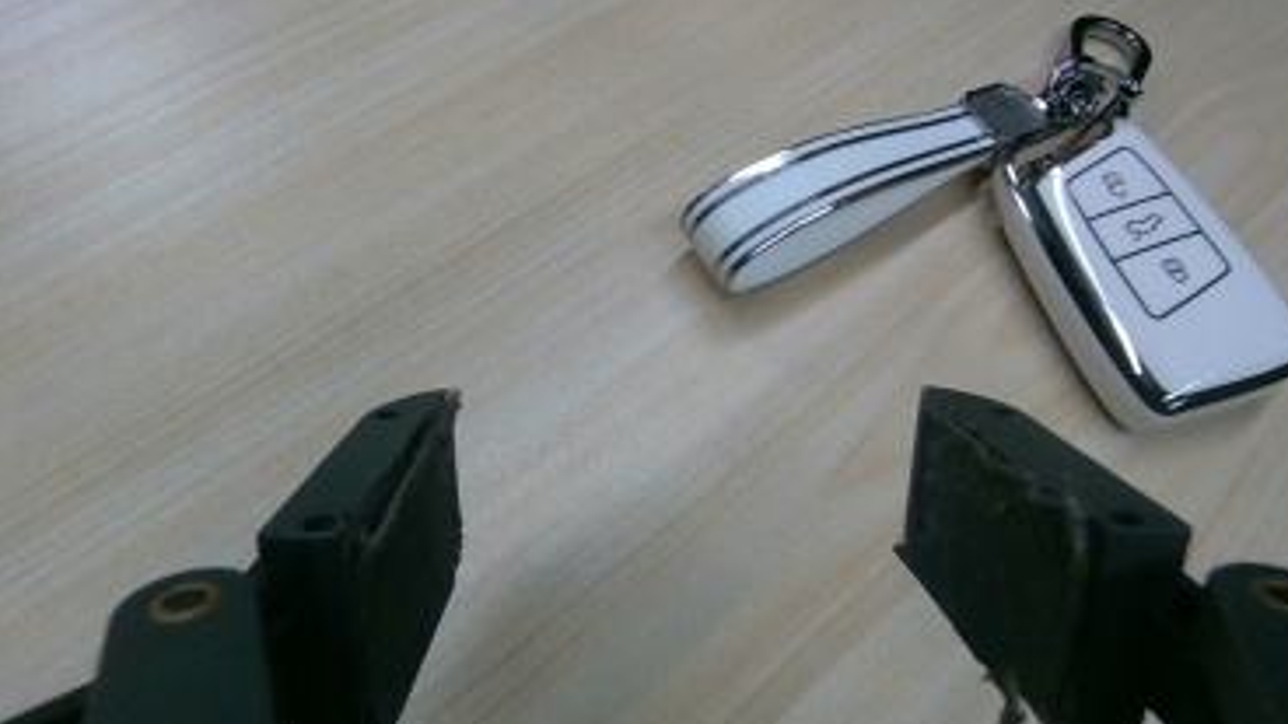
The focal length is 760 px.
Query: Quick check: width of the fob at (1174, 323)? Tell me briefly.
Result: The fob at (1174, 323): about 1.6 inches.
